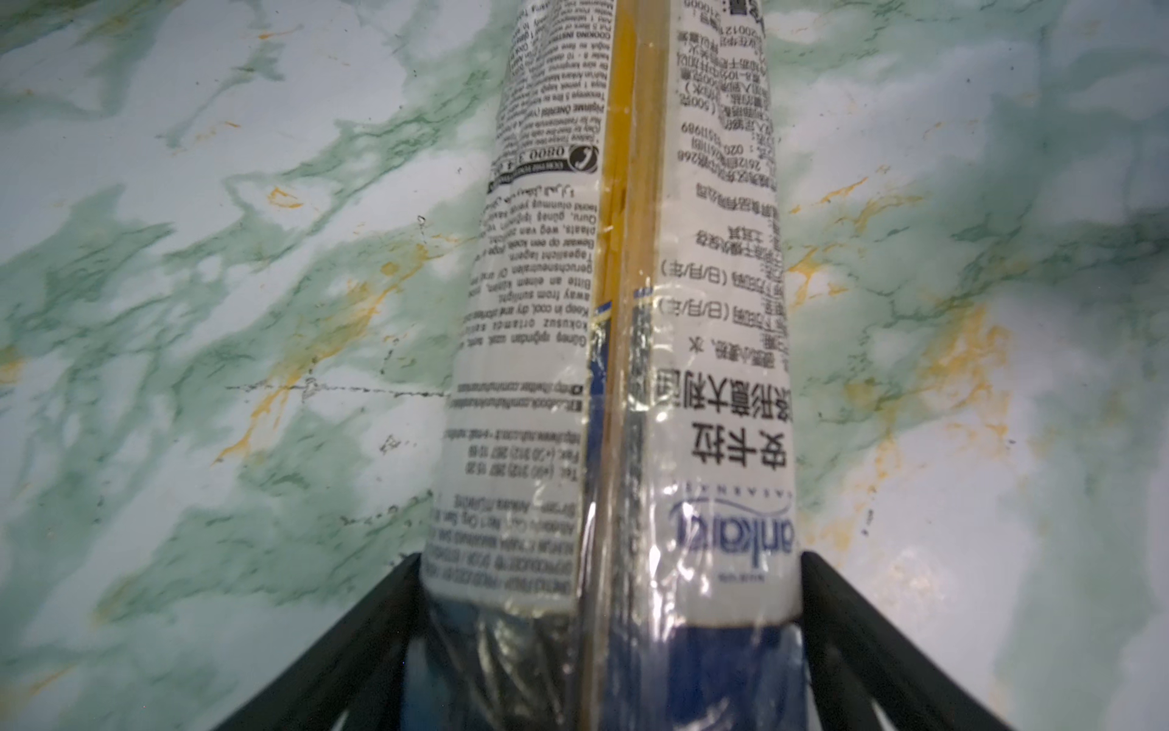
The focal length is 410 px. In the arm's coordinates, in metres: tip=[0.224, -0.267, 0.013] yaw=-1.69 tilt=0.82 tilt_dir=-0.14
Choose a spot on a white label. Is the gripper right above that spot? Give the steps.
White label: at (720, 460)
Spot straight below the gripper: (602, 575)
Error right in the image ~ 0.024 m
Error up in the image ~ 0.022 m
Image right, in the arm's axes = (cos(yaw), sin(yaw)) = (cos(-1.69), sin(-1.69)) = (-0.119, -0.993)
Image up, in the arm's axes = (-sin(yaw), cos(yaw)) = (0.993, -0.119)
Move = error right * image right + error up * image up = 0.024 * (-0.119, -0.993) + 0.022 * (0.993, -0.119) = (0.019, -0.026) m
Target = tip + move = (0.224, -0.267) + (0.019, -0.026) = (0.243, -0.293) m
Length of the move = sqrt(0.019**2 + (-0.026)**2) = 0.032 m
Lined up (within 0.02 m)? 0.032 >= 0.02, so no
